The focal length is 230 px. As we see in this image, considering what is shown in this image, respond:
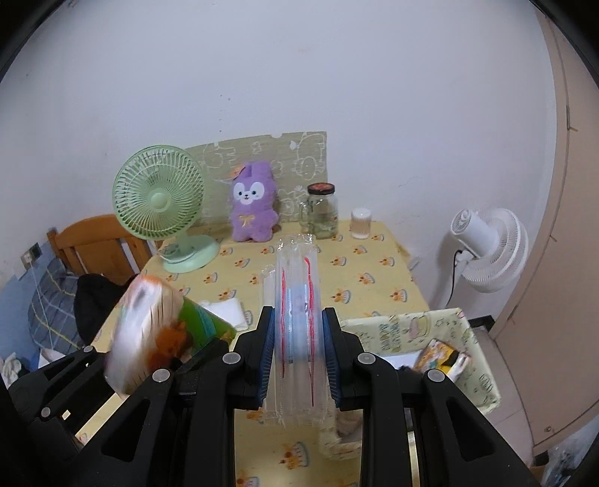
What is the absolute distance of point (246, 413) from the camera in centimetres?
25.9

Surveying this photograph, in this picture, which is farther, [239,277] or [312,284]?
[239,277]

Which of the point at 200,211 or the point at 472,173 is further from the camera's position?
the point at 472,173

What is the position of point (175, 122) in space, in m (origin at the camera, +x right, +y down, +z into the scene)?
(-0.374, -0.412, 0.550)

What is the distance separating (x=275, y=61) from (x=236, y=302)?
0.62 m

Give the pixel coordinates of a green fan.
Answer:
(159, 199)

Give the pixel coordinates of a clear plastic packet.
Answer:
(298, 322)

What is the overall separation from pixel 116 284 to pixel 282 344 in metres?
1.14

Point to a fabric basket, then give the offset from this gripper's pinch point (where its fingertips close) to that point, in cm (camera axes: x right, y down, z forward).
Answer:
(483,360), offset (21.7, 8.5, 5.5)

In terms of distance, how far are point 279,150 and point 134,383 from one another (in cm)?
64.8

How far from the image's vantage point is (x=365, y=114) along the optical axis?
0.54m

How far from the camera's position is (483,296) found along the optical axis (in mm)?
915

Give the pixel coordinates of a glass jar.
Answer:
[321,214]

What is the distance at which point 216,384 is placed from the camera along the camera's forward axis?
6.4cm

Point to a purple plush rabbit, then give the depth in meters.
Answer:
(254, 210), 0.605 meters

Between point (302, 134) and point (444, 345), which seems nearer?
point (444, 345)

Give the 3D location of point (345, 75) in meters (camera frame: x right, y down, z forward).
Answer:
(0.132, -0.494, 0.479)

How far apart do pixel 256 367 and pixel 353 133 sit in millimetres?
657

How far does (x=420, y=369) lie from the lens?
0.835ft

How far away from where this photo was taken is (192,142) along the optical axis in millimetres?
589

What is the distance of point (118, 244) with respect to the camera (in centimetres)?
77.3

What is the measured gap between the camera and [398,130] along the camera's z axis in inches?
21.86
